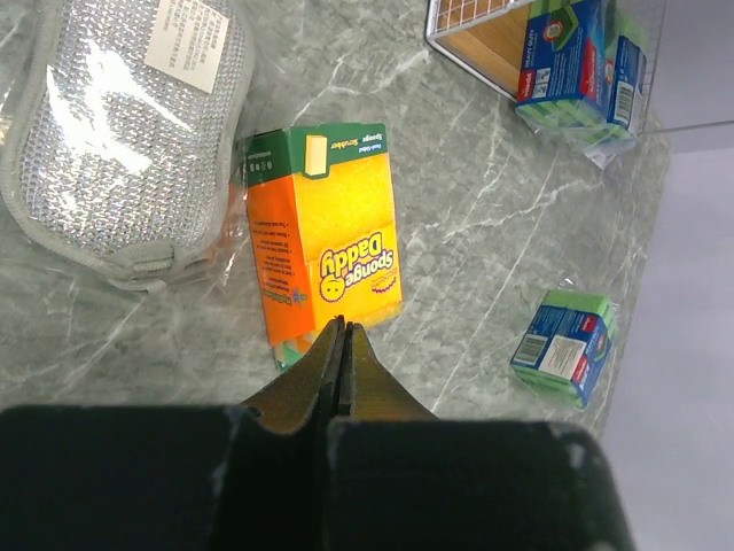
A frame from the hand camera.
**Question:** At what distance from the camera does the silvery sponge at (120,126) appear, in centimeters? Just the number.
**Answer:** 19.3

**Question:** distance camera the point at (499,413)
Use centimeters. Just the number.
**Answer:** 52.9

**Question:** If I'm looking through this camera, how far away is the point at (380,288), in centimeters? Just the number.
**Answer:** 28.6

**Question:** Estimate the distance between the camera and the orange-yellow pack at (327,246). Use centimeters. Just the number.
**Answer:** 25.8

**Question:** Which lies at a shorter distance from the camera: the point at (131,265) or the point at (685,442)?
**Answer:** point at (131,265)

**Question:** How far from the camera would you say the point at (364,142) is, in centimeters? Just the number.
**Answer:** 26.6

